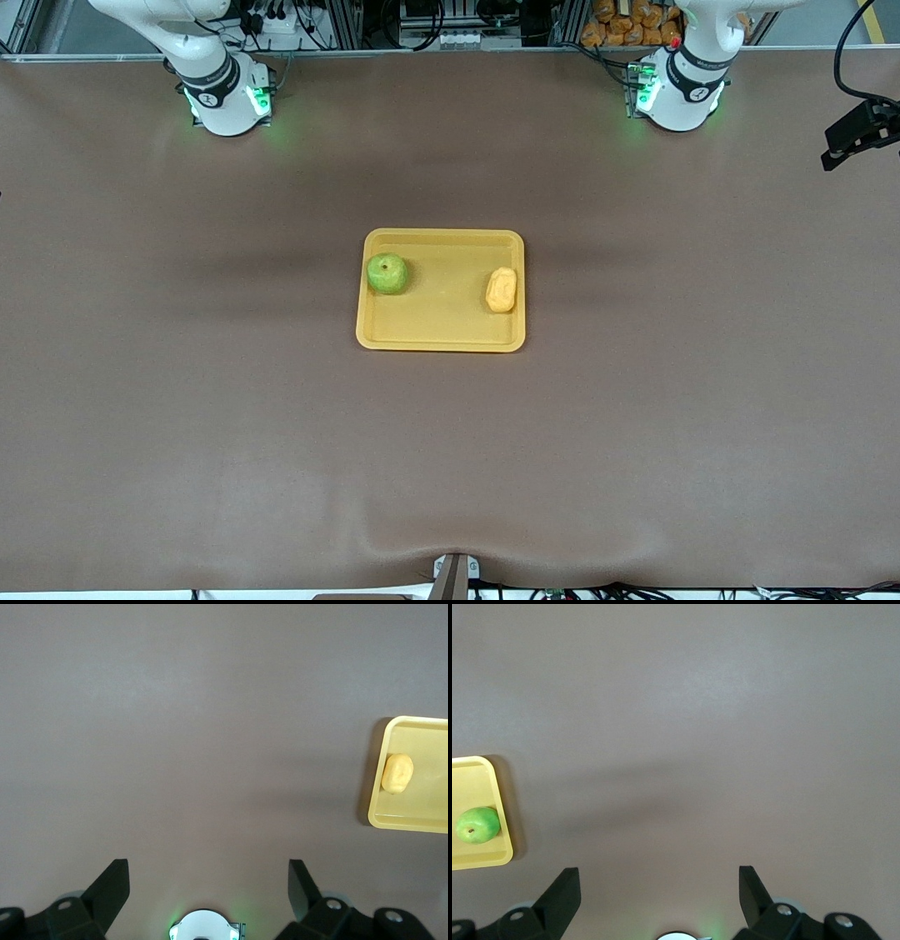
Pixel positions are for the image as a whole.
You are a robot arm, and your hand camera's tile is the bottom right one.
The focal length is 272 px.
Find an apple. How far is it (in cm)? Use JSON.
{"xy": [478, 823], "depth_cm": 58.1}
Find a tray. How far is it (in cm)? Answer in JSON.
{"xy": [480, 789], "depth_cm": 62.5}
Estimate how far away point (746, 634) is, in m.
0.567
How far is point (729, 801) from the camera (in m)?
0.640
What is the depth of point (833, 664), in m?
0.577
